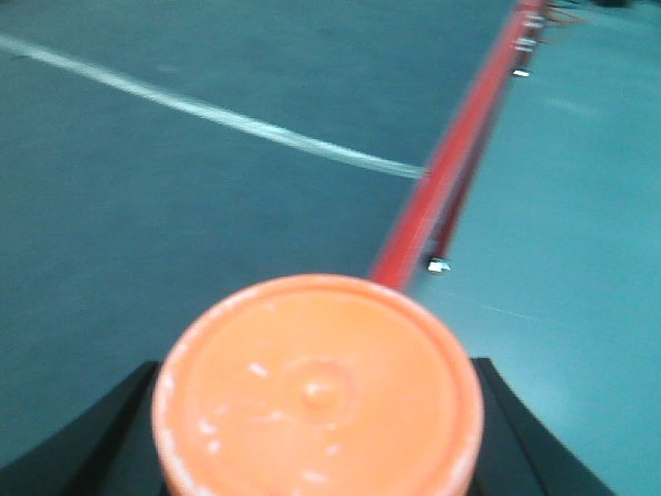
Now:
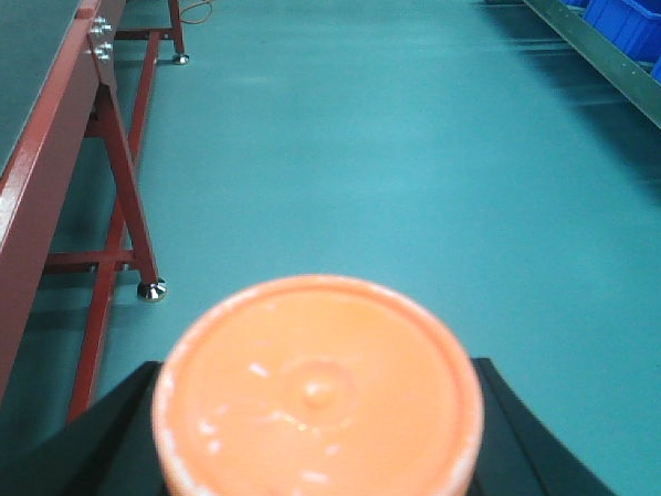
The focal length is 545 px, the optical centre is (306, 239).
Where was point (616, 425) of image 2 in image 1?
out of view
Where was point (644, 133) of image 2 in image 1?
out of view
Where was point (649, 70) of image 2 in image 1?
out of view
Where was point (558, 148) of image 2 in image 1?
out of view
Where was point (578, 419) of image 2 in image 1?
[652, 436]
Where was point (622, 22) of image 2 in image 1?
out of view
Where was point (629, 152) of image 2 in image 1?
out of view
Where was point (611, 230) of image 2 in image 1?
out of view
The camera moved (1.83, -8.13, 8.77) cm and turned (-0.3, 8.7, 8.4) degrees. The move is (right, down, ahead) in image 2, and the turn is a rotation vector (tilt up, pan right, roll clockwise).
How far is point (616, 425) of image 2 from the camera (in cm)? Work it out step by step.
Same point in image 1: out of view, so can't triangulate
Estimated depth ≈ 129.0 cm
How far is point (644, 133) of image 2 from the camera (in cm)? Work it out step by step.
Same point in image 1: out of view, so can't triangulate
Estimated depth ≈ 210.7 cm
